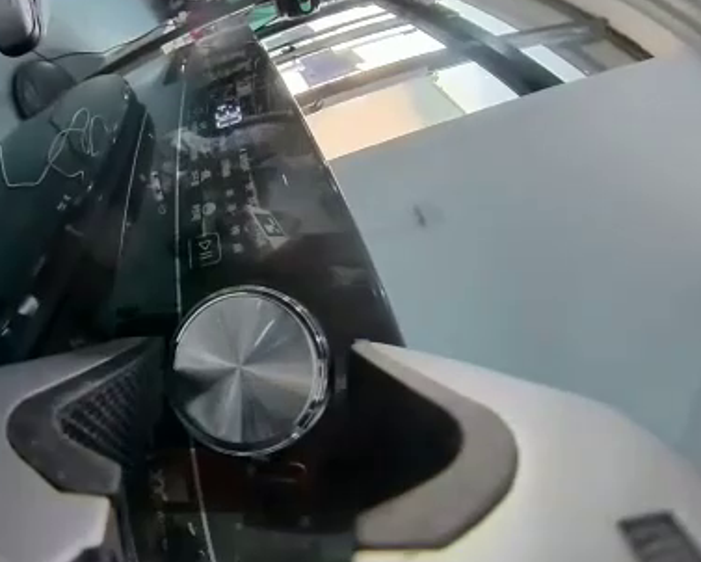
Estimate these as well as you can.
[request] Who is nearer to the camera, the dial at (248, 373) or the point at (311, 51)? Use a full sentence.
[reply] Measured from the camera, the closer of the dial at (248, 373) and the point at (311, 51) is the dial at (248, 373).
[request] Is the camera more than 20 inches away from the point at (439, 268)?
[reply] Yes.
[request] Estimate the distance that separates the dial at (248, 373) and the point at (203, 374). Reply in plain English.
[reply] Straight-line distance, the dial at (248, 373) to the point at (203, 374): 0.7 inches.
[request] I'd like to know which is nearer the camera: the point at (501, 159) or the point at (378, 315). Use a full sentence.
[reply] Of the point at (501, 159) and the point at (378, 315), the camera is closer to the point at (378, 315).
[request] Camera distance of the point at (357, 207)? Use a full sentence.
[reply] Looking through the camera, the point at (357, 207) is about 41.0 inches away.
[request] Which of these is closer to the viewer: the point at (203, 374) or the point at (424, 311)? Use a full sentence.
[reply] Checking the point at (203, 374) against the point at (424, 311), the one with less depth is the point at (203, 374).
